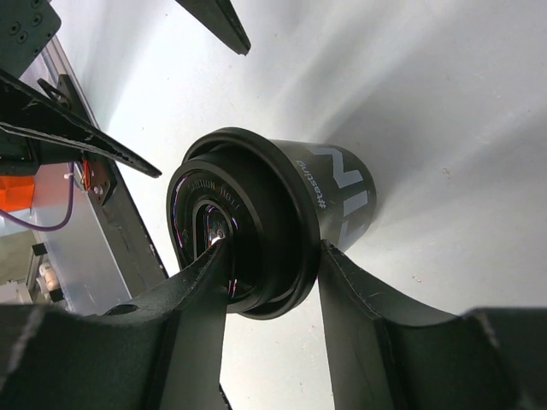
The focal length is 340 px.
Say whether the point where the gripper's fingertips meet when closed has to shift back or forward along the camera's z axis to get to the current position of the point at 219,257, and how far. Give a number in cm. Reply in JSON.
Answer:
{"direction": "back", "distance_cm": 3.0}

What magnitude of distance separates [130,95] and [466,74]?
35.1 cm

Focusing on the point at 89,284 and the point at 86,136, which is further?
the point at 89,284

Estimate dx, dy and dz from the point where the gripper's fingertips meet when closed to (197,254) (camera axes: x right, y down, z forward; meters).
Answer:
(-0.036, 0.005, 0.007)

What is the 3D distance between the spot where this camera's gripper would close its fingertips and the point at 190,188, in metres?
0.046

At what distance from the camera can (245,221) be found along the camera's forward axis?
0.432 feet

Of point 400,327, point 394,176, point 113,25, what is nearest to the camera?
point 400,327

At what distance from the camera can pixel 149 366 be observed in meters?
0.057

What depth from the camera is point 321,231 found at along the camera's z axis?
0.148 metres

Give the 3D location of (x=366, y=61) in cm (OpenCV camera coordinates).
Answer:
(5.3, -8.8, 19.9)

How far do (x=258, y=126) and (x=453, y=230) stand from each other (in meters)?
0.157

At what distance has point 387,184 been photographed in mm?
206

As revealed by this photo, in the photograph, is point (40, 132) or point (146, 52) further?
point (146, 52)

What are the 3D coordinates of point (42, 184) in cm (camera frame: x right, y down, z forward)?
(-51.3, -4.9, 72.1)

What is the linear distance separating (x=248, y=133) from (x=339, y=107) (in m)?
0.097

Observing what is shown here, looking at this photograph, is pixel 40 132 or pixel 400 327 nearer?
pixel 400 327

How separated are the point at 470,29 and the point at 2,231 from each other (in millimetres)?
1070

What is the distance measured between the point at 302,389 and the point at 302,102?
0.778 ft

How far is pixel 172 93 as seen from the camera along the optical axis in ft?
1.080

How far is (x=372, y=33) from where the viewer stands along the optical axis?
0.635ft

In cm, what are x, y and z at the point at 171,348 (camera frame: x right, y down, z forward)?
(-2.0, 2.6, 6.1)

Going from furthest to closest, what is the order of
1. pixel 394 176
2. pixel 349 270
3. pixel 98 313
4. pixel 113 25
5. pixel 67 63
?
pixel 98 313
pixel 67 63
pixel 113 25
pixel 394 176
pixel 349 270

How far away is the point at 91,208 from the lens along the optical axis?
53.5 cm

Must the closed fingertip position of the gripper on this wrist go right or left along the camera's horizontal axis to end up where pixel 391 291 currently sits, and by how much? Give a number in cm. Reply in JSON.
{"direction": "right", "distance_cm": 3.1}

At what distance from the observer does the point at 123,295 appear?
512mm

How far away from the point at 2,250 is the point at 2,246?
0.020 meters

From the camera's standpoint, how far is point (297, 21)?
0.223 meters
